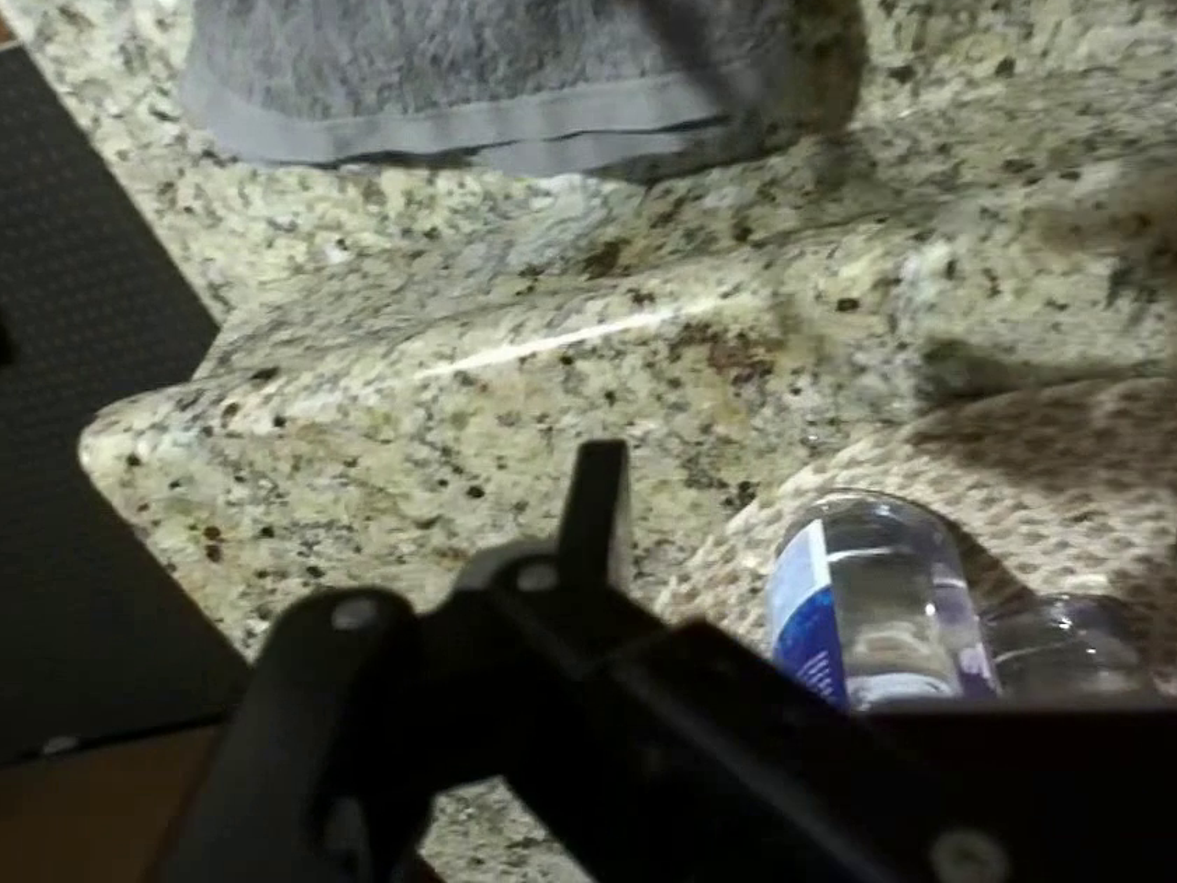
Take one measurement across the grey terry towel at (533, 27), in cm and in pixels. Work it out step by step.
True size ≈ 20.5 cm
Opposite edges: (195, 27), (790, 27)
Size in the image = 790 − 195 = 595 px
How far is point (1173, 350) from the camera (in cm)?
34.9
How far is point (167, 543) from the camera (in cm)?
38.7
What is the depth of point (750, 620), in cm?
39.8
